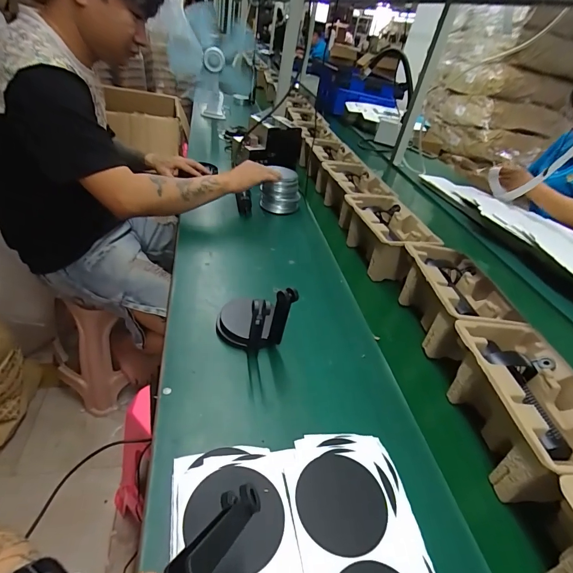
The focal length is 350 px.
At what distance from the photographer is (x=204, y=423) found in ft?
1.435

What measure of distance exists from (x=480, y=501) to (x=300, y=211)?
72.5 cm

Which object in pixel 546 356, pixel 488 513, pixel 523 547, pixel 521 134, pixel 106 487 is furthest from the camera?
pixel 521 134

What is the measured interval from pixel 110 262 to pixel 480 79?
88.82 inches

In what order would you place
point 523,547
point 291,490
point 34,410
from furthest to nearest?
point 34,410, point 523,547, point 291,490

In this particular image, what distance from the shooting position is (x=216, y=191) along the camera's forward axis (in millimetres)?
813

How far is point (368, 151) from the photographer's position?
1630mm

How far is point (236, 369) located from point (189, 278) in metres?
0.229

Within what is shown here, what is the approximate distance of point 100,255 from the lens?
0.886m

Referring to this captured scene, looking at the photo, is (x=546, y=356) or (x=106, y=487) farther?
(x=106, y=487)

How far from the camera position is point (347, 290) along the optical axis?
706mm

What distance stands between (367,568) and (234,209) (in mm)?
732

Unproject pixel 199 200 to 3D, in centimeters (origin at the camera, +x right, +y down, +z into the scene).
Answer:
(-20.0, -19.6, 80.6)

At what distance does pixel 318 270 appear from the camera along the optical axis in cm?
74.6

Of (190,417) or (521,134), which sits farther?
(521,134)

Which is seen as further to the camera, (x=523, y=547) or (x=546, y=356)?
(x=546, y=356)

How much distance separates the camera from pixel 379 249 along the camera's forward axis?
72.4 cm

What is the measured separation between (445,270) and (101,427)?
1.121 metres

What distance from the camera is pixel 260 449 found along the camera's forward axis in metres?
0.409

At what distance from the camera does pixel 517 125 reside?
2.068 m

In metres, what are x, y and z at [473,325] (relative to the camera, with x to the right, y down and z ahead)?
(0.282, 0.059, 0.529)

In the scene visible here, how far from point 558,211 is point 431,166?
61.4cm

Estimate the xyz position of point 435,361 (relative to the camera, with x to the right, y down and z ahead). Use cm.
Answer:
(26.0, 13.0, 61.3)
